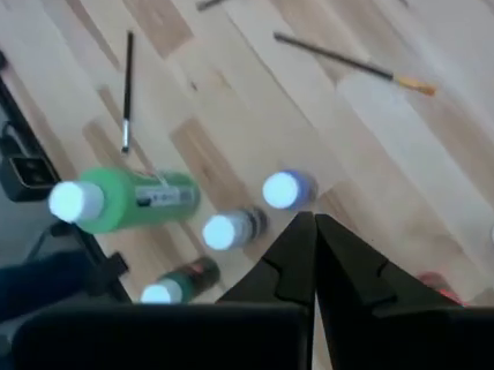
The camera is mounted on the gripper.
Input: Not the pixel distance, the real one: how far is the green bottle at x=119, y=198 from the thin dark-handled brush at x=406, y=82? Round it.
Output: 28 centimetres
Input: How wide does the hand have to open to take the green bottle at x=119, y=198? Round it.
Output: 4 centimetres
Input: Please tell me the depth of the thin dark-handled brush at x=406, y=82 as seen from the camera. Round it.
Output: 36 centimetres
